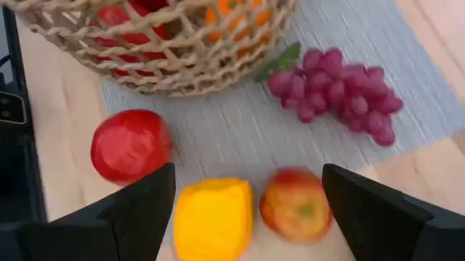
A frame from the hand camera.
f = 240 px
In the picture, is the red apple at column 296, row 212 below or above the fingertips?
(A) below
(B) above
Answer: A
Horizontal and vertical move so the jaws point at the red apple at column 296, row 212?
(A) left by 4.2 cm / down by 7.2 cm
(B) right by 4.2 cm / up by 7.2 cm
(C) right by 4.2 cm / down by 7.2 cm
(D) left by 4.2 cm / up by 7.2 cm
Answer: C
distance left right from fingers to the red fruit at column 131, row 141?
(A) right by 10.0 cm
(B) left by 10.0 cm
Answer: B
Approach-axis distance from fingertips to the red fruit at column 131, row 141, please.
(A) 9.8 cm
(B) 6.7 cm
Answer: A
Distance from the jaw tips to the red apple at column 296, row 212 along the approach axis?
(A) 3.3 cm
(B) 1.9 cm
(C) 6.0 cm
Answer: C
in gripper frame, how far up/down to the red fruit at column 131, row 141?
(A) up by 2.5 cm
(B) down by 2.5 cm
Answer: B
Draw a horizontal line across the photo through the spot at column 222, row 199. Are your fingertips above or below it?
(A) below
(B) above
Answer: B
